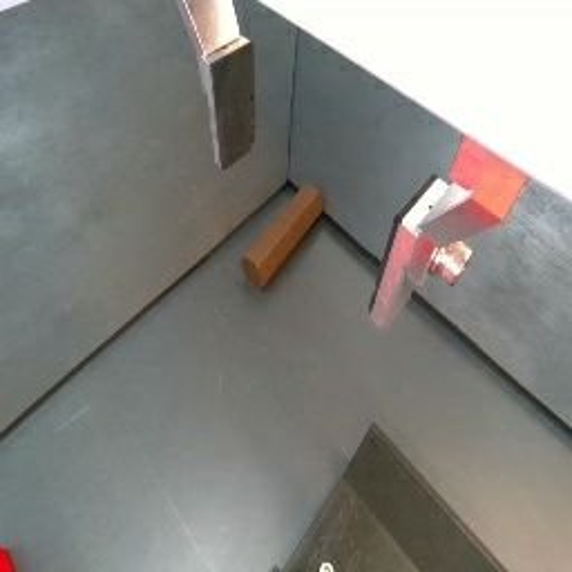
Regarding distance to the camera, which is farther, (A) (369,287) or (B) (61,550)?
(A) (369,287)

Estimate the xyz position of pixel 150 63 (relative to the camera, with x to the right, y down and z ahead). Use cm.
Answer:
(-11.9, -15.7, 32.2)

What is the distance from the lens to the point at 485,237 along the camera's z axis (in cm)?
30.5

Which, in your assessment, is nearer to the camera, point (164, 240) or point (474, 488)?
point (474, 488)

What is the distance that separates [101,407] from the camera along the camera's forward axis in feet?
0.967

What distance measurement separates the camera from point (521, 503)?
25.9 cm

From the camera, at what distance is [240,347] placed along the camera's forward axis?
321 mm

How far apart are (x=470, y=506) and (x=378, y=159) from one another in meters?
0.243

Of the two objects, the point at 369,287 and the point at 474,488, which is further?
the point at 369,287

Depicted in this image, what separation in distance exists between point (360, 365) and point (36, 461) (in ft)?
0.895

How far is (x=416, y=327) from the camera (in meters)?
0.330

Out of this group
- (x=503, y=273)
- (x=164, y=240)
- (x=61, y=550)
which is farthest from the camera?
(x=164, y=240)

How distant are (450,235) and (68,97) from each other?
316 millimetres

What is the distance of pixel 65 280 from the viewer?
296mm

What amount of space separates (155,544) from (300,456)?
0.379ft

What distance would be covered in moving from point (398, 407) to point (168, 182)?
0.260 m

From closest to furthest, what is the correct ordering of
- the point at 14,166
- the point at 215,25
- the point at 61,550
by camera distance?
the point at 215,25 → the point at 61,550 → the point at 14,166

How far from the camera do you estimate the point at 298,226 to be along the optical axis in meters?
0.356

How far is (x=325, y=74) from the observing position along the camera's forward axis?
1.263 ft

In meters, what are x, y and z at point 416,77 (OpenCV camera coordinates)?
(0.029, -0.033, 0.073)

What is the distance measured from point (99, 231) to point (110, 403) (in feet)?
0.371

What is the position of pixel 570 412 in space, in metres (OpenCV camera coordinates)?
(0.231, 0.073, 0.274)

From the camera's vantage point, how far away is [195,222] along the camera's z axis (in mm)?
352
